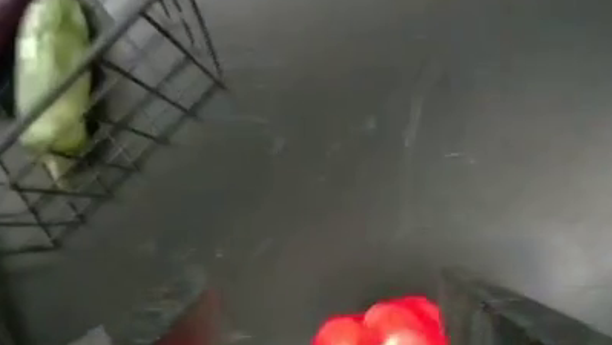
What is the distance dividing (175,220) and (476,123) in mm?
181

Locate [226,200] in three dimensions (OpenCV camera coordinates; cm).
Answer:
(-4.8, 1.7, 29.4)

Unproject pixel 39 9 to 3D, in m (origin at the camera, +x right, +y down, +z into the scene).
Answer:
(-0.171, -0.104, 0.314)

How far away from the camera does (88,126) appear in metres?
0.325

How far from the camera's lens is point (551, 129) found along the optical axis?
0.855 ft

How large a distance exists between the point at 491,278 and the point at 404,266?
44mm

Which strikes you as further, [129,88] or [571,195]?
[129,88]

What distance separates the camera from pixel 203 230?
29.4cm

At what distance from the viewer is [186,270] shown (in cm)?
29.2

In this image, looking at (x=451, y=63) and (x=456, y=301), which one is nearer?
(x=456, y=301)

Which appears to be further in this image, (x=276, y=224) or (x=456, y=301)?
(x=276, y=224)

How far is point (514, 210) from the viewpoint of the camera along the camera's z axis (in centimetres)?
25.7

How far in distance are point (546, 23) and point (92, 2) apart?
28.7cm

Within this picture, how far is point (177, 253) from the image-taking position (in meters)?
0.295

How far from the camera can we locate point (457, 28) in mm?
282

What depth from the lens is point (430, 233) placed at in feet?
0.866

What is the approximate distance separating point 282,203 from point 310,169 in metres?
0.025
